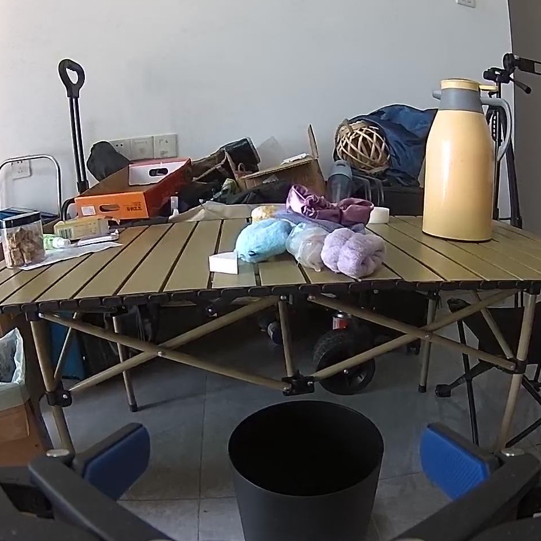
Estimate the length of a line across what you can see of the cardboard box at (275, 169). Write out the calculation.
Physical span: about 24.6 cm
Edge pixels: (236, 179), (317, 160)
Apparent span = sqrt((317 - 236)^2 + (179 - 160)^2) = 83 px
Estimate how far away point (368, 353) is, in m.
0.659
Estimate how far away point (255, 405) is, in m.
1.167
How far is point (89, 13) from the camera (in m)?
1.185
